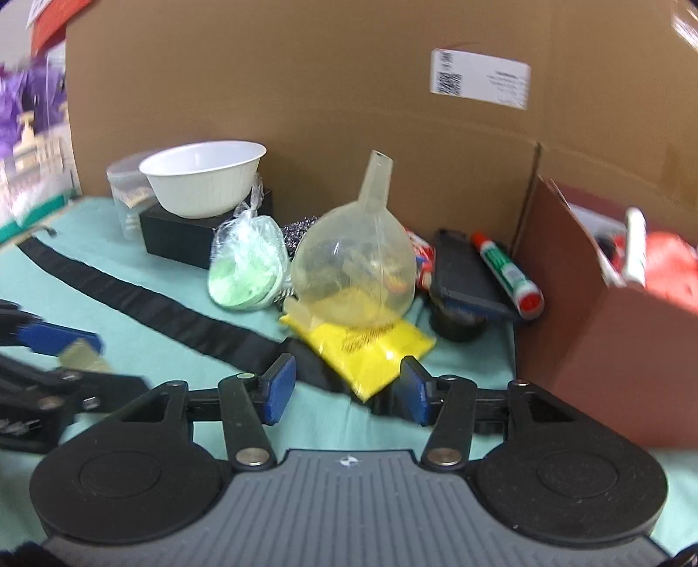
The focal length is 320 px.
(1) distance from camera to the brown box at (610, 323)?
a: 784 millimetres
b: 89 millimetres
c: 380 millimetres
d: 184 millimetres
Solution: b
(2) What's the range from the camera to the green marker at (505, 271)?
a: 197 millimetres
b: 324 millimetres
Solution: a
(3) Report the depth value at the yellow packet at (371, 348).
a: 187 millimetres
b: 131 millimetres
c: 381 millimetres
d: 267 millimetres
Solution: a
